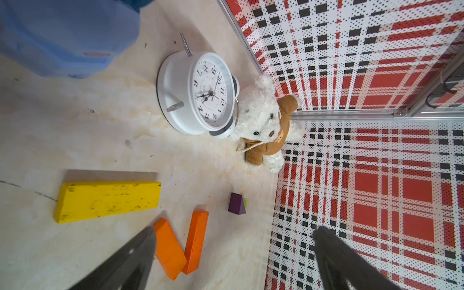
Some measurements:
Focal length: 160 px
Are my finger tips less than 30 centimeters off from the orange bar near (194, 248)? yes
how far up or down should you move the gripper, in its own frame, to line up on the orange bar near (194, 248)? It's 18.2 centimeters down.
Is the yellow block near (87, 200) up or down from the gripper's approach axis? Move the gripper down.
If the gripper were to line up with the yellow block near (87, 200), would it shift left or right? Left, as far as I can tell.
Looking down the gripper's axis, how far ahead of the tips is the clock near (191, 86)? Estimated 13.6 centimeters.
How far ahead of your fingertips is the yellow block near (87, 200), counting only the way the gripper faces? I'd say 4.6 centimeters.
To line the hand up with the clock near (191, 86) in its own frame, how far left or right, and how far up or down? Shift 5.0 centimeters left and 5.8 centimeters up.
